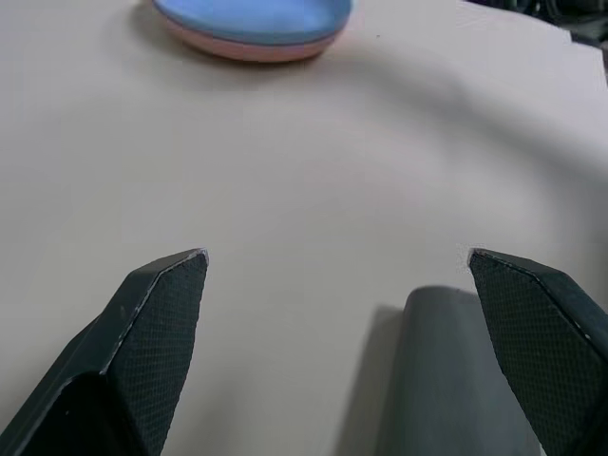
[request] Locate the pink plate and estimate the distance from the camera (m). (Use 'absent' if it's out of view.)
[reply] (249, 49), 0.299 m
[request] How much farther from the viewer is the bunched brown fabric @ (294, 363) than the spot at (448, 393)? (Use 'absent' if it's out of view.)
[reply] absent
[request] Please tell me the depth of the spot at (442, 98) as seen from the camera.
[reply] 0.334 m.
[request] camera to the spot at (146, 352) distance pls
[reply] 0.065 m.
